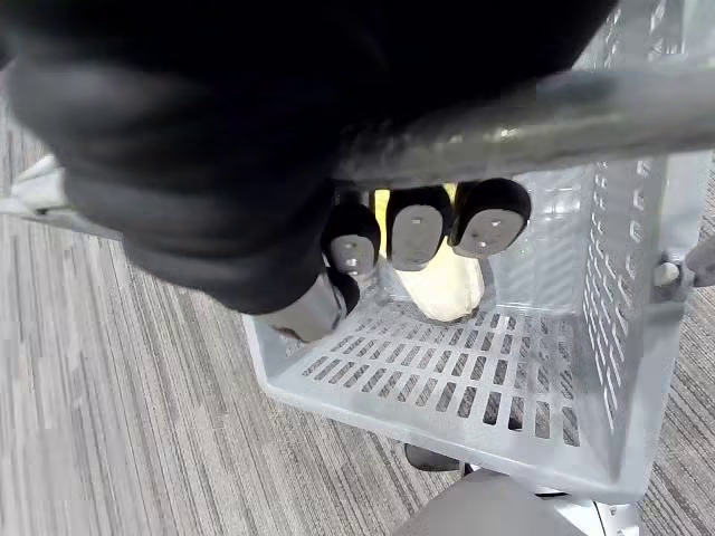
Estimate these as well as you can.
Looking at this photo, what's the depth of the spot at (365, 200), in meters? 0.099 meters or so.
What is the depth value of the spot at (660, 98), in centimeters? The depth is 4.9 centimeters.
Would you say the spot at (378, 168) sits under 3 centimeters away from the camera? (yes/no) No
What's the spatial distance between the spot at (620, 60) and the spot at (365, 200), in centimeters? About 15.4 centimeters, straight-line.
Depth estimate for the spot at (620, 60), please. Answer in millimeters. 154 millimeters.
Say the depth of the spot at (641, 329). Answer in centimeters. Roughly 14.9 centimeters from the viewpoint.
